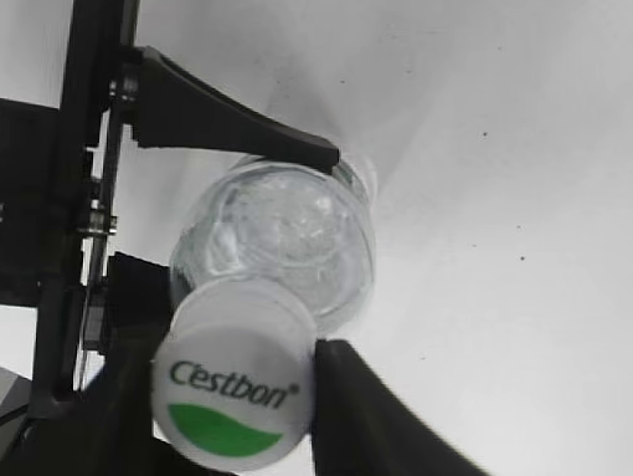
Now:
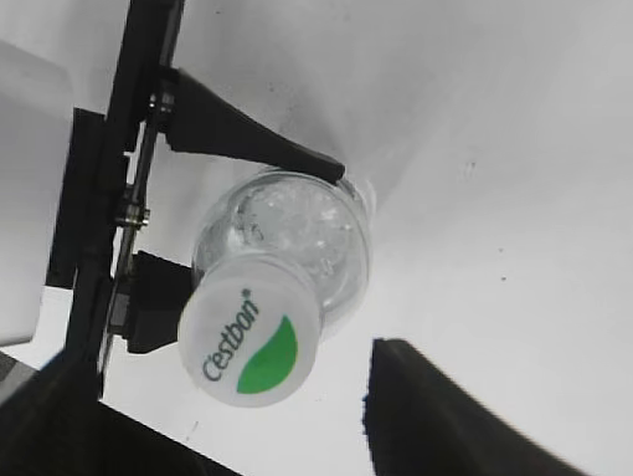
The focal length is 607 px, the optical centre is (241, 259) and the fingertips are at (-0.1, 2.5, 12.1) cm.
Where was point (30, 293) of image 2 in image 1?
out of view
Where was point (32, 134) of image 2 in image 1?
out of view
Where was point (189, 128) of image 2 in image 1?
[157, 119]
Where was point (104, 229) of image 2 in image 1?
[66, 241]
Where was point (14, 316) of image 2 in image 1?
out of view
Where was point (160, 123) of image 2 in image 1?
[125, 113]
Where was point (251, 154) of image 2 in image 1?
[232, 144]
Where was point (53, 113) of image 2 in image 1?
out of view
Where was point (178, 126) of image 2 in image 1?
[144, 117]
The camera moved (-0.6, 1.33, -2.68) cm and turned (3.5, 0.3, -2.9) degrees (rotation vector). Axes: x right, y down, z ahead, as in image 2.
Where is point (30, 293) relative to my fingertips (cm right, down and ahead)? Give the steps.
Match in image 1: out of view, so can't triangulate
Depth ≈ 14.8 cm
Right of the camera = (x − centre x) × depth / focal length = (30 − 241) × 14.8 / 607 = -5.1 cm
Down from the camera = (y − centre y) × depth / focal length = (293 − 259) × 14.8 / 607 = 0.8 cm
Offset = (right, down, depth) − fingertips = (-5.1, 0.8, 14.8) − (-0.1, 2.5, 12.1) = (-5.0, -1.7, 2.7) cm
Between the fingers? no
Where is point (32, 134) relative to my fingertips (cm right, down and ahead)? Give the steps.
Match in image 1: out of view, so can't triangulate
Depth ≈ 13.5 cm
Right of the camera = (x − centre x) × depth / focal length = (32 − 241) × 13.5 / 607 = -4.6 cm
Down from the camera = (y − centre y) × depth / focal length = (134 − 259) × 13.5 / 607 = -2.8 cm
Offset = (right, down, depth) − fingertips = (-4.6, -2.8, 13.5) − (-0.1, 2.5, 12.1) = (-4.5, -5.3, 1.4) cm
Between the fingers? no
